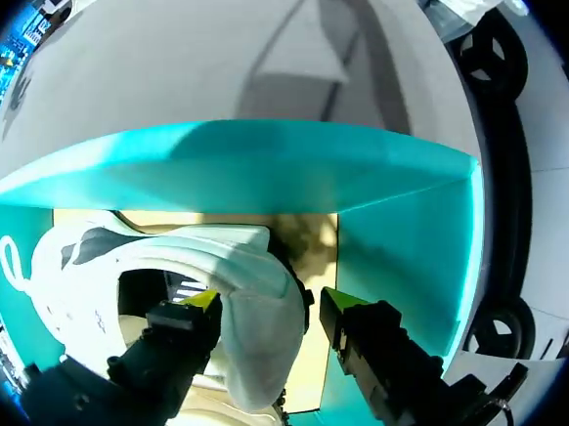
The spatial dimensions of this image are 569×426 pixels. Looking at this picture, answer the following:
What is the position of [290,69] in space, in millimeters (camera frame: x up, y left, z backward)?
(151, -7, -180)

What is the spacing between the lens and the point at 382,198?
9.8 cm

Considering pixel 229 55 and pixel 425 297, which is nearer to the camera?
pixel 425 297

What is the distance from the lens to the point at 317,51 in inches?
7.22

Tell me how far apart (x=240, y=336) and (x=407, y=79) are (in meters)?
0.318

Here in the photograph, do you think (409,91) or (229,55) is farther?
(409,91)

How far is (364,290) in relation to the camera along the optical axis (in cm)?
12.7

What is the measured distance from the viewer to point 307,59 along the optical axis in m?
0.182

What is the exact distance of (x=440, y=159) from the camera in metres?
0.043

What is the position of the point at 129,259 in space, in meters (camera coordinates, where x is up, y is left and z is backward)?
(-0.022, 0.072, -0.075)

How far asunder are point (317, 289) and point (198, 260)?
0.126 meters

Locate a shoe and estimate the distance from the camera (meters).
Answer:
(260, 321), 0.077 meters

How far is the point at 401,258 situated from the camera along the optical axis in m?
0.090

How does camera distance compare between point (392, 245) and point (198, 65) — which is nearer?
point (392, 245)

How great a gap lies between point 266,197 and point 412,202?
6.7 centimetres

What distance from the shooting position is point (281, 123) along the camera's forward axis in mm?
39

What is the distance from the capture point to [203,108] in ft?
0.563

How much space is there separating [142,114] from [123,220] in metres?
0.112
